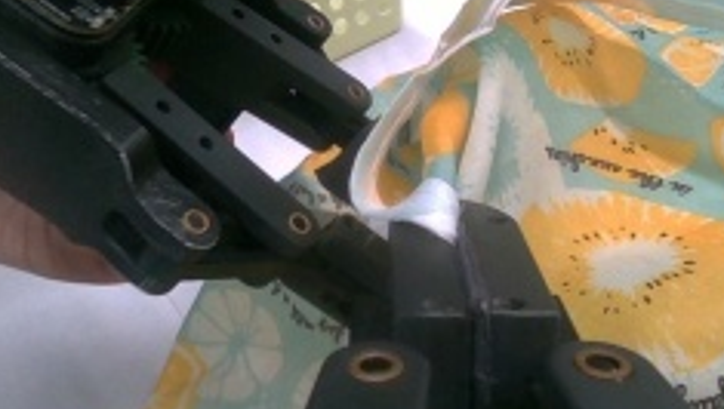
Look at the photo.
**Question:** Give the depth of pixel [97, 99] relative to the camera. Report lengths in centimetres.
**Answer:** 11.0

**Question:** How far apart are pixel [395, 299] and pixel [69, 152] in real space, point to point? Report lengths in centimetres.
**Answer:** 6.0

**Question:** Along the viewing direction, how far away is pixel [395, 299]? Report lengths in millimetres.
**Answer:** 84

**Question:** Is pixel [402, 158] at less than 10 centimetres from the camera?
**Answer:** no

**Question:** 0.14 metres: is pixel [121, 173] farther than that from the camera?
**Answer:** no

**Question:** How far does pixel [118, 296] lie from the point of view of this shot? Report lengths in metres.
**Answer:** 0.293

